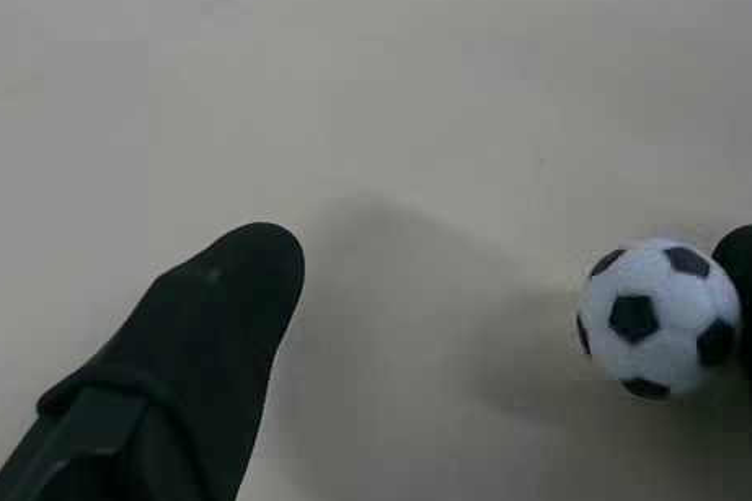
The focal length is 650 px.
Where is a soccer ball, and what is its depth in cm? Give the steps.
Pixel: (659, 317)
Opposite edges: (603, 257), (713, 372)
Span in the image = √((713 - 603)² + (372 - 257)²) = 159 px
Real span ≈ 2.1 cm
Distance from the camera = focal length × real span / span in the image = 650 × 2.1 / 159 = 8.6 cm
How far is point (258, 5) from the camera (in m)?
0.179
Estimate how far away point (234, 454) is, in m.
0.071
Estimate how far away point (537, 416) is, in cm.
9.7
